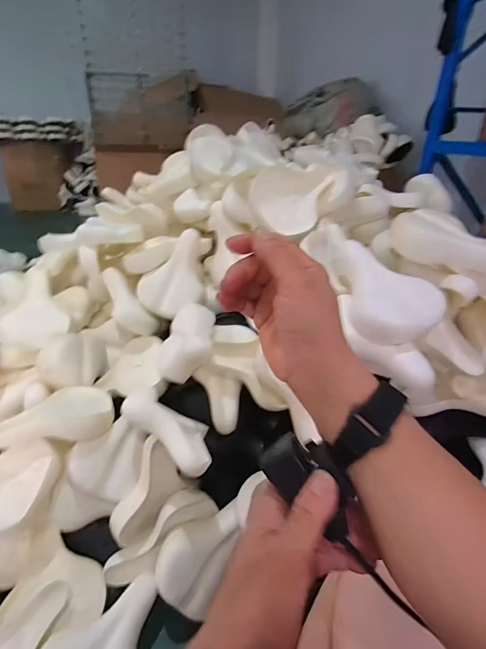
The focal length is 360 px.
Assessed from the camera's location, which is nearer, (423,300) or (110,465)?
(423,300)

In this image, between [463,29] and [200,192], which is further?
[463,29]

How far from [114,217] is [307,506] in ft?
3.811

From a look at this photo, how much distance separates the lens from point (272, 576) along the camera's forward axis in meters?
0.208

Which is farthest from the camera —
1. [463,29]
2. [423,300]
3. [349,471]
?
[463,29]

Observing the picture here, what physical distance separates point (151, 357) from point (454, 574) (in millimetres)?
832

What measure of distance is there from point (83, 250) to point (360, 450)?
1024 millimetres

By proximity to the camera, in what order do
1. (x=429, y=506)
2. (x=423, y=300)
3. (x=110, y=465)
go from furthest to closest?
(x=110, y=465), (x=423, y=300), (x=429, y=506)

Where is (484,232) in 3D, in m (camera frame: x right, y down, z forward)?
(1.178, -0.447, 1.735)

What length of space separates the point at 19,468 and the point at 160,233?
78.5 cm

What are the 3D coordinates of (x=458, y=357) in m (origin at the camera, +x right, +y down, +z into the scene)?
(0.444, 0.067, 0.732)

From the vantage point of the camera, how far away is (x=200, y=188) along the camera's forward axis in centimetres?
118.2

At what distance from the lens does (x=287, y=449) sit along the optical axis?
243mm

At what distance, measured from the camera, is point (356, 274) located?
736mm

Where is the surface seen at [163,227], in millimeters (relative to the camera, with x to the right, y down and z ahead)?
(-268, -327, 1206)

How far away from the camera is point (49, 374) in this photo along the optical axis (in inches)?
34.52

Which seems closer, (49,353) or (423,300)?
(423,300)

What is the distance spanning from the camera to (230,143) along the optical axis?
1102 mm

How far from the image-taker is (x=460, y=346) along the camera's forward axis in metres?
0.732

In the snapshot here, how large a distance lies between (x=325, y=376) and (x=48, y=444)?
0.757 m

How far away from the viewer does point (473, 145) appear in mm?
1878

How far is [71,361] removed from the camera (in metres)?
0.931

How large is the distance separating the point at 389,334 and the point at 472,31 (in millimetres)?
2090
